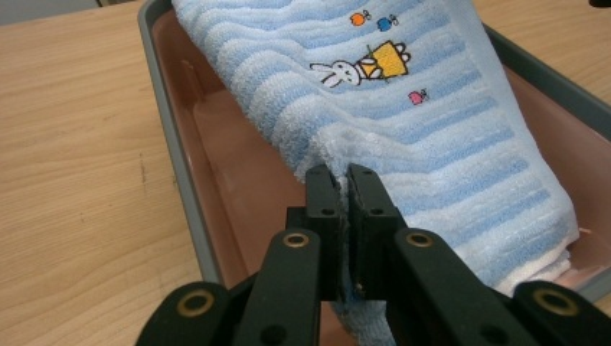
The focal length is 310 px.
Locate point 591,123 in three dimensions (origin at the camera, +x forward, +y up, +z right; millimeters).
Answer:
(152, 24, 140)

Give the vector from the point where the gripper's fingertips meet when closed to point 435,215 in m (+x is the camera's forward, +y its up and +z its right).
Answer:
(0.027, -0.012, 0.049)

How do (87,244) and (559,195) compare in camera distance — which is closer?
(559,195)

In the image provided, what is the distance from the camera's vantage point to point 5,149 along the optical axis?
25.0 cm

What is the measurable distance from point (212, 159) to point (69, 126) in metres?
0.136

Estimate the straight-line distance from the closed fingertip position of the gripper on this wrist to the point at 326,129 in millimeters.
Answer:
26

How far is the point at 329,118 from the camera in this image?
0.126 m

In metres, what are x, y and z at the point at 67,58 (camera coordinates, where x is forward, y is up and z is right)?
(0.321, 0.119, -0.247)

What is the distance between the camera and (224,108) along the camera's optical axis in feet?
0.888

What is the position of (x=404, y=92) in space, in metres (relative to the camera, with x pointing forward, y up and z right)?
(0.168, 0.043, 0.053)

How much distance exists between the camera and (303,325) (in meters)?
0.049

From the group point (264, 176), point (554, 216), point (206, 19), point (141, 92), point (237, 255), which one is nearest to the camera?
point (554, 216)

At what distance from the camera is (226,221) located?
0.206 metres

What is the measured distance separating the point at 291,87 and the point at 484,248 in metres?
0.108

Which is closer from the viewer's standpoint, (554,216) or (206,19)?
(554,216)

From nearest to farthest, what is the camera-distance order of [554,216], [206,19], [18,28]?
[554,216] → [206,19] → [18,28]

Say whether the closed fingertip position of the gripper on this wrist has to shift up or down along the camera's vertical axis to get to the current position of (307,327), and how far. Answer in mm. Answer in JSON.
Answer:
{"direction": "down", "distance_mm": 17}

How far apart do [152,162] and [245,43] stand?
13.6 cm

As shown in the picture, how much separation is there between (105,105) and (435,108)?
0.274 m

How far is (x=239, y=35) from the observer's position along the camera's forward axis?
0.161m

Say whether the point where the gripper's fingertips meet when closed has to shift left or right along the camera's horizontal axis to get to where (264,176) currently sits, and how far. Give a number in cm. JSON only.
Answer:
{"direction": "left", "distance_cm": 4.0}

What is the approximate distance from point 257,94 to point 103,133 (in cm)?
19.3

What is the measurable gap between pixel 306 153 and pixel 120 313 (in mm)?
147

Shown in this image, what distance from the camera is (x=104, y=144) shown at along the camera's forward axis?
25.1cm

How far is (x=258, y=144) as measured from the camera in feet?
0.808

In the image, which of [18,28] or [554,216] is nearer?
[554,216]

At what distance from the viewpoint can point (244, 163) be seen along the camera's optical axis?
0.235 meters
